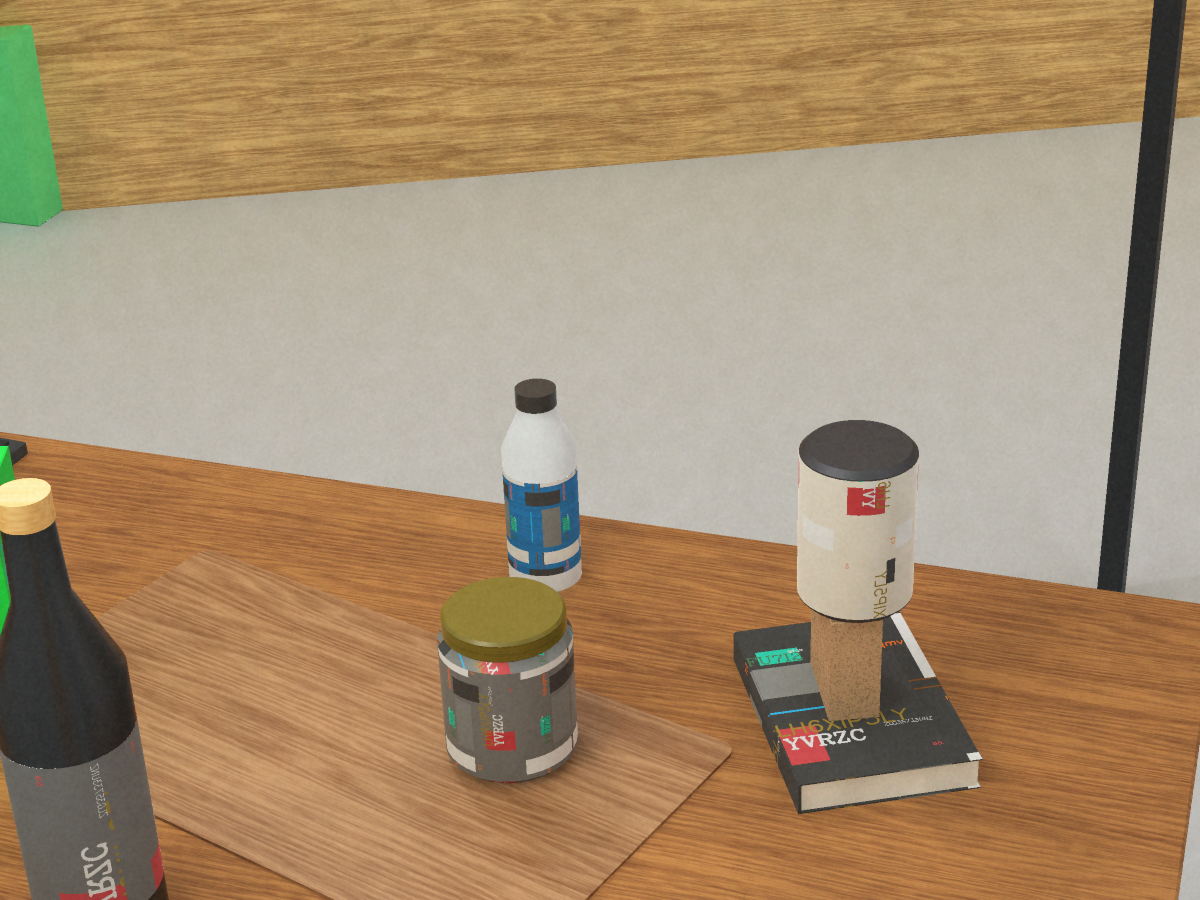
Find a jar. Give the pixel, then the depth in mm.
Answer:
(507, 679), 1287 mm

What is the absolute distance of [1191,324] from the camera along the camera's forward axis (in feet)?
11.288

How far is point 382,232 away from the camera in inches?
153.72

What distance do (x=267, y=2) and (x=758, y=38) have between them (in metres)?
0.956

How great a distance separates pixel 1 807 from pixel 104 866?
0.205 meters

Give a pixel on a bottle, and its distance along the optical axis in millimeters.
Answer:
[68, 725], 1110 millimeters

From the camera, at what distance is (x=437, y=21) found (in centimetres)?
397.8

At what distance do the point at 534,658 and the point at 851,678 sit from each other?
20.6 centimetres

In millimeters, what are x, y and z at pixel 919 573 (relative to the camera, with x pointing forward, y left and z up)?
(1539, -237, -92)

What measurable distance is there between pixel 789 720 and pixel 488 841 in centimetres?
21.3

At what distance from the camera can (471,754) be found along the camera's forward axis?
4.343 feet

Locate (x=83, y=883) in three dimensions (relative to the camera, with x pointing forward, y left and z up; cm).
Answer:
(116.0, 28.9, -24.3)

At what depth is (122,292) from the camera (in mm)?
3704

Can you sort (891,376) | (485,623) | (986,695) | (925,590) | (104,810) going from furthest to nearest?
(891,376) → (925,590) → (986,695) → (485,623) → (104,810)

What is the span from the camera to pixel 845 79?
13.611 feet

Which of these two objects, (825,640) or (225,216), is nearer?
(825,640)

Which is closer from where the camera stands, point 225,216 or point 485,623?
point 485,623

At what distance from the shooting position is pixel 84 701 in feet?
3.641

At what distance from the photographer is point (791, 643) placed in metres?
1.425
